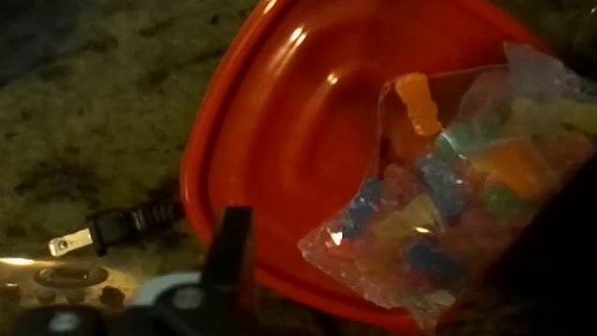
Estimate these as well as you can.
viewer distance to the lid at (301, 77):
29.0 cm
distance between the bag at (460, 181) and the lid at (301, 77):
7.9 cm
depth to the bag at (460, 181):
28.4 cm
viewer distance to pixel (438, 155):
28.4 cm
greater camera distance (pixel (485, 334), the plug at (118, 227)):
pixel (485, 334)
